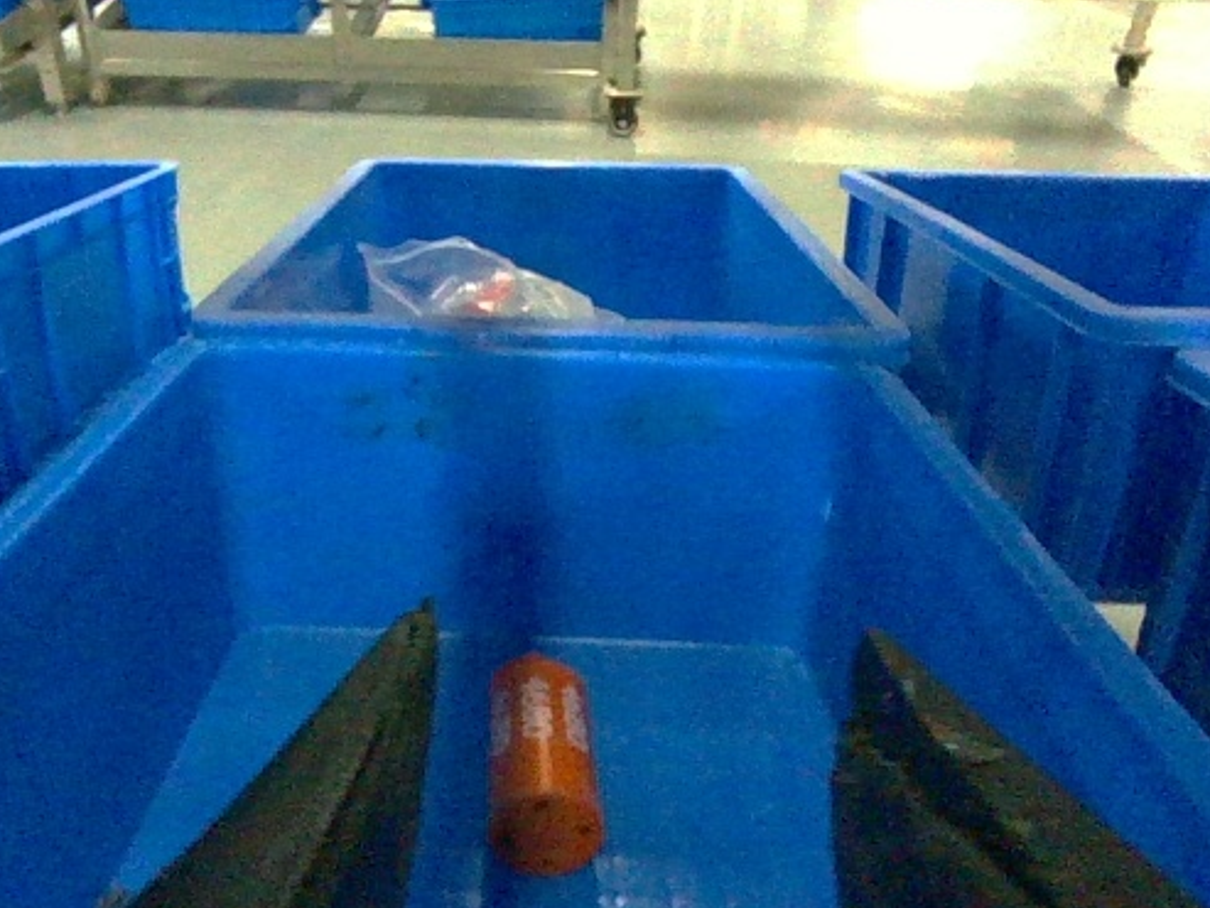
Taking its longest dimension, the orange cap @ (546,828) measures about 8.6 cm.
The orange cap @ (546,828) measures 3.9 cm across.
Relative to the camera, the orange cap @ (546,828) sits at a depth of 36.4 cm.
